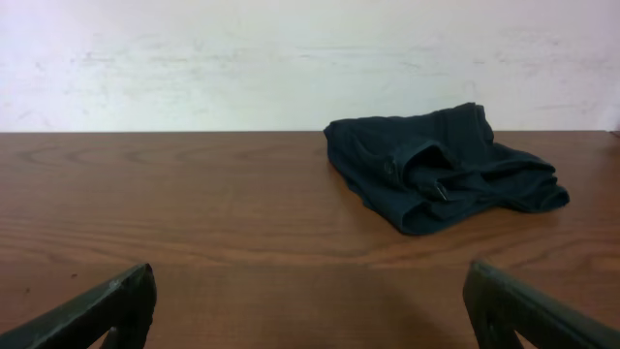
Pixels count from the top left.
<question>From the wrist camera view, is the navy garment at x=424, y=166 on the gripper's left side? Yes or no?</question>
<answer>No</answer>
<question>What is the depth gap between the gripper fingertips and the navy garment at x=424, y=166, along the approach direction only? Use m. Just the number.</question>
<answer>0.276</answer>
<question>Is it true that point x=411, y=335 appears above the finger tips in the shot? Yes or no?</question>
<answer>No</answer>
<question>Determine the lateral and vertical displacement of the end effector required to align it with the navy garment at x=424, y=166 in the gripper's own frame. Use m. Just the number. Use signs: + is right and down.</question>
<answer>0.140, 0.078</answer>
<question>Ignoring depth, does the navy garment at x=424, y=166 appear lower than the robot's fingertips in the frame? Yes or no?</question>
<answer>No</answer>
